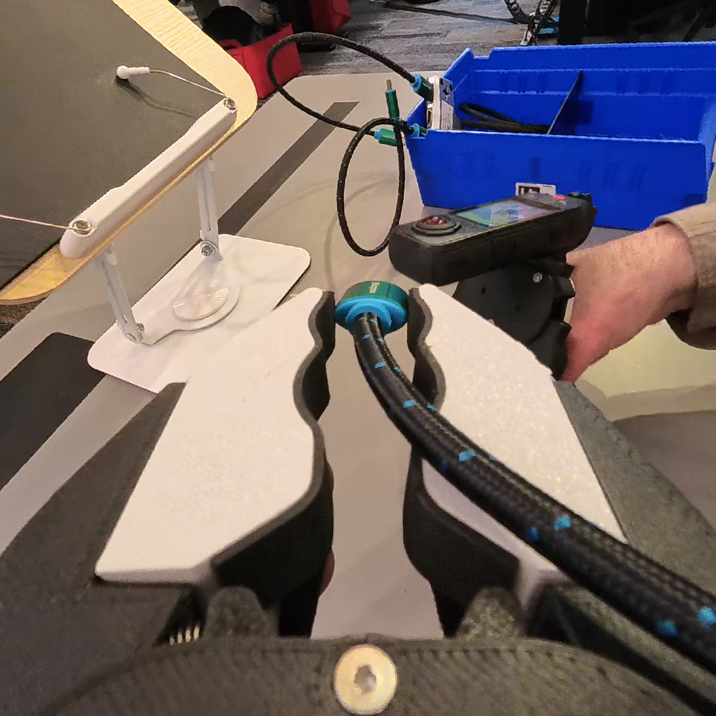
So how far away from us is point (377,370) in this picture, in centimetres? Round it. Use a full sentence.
The distance from the camera to point (377,370) comes out to 10 centimeters.
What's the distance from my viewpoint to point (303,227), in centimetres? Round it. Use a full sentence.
The estimated depth of point (303,227) from the camera is 61 centimeters.
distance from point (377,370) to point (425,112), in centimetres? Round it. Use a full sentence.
From point (377,370) to point (425,112) it is 54 centimeters.
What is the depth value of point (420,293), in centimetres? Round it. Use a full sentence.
The camera sees point (420,293) at a depth of 12 centimeters.
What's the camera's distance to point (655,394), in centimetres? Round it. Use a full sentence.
The distance from the camera to point (655,394) is 37 centimeters.
